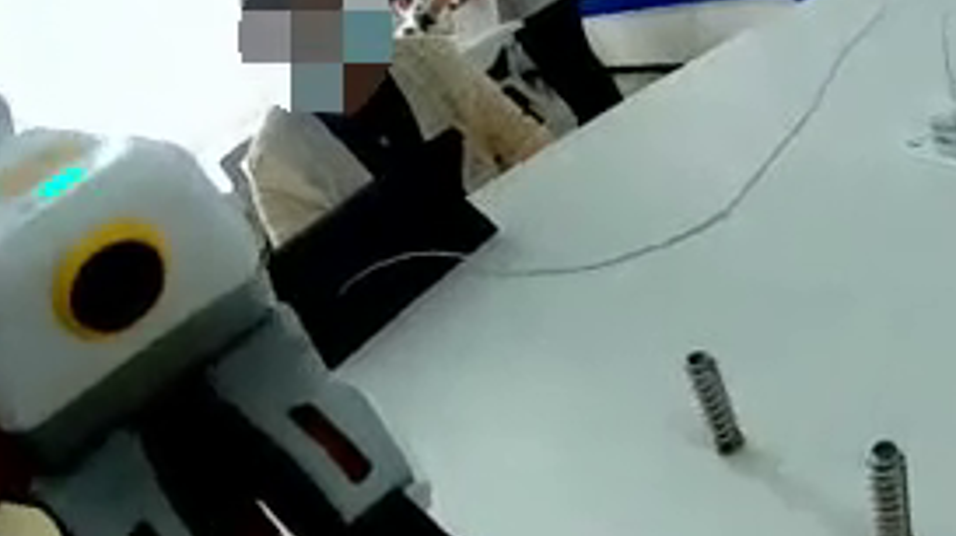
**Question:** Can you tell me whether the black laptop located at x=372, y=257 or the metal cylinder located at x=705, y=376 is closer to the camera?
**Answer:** the metal cylinder

